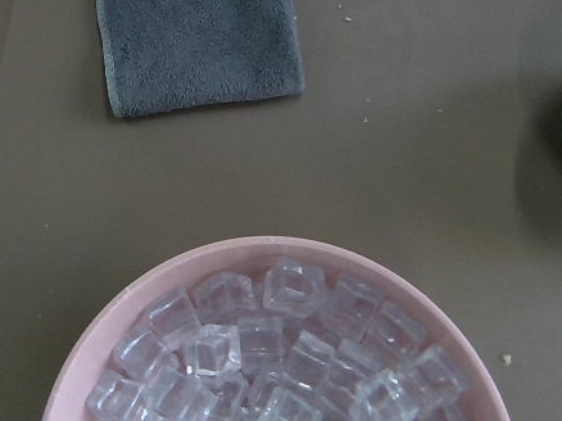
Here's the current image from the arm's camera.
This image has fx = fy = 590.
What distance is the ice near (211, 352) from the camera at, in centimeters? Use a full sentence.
Looking through the camera, the ice near (211, 352) is about 29.0 cm away.
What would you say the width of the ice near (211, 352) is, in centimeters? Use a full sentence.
The estimated width of the ice near (211, 352) is 2.8 cm.
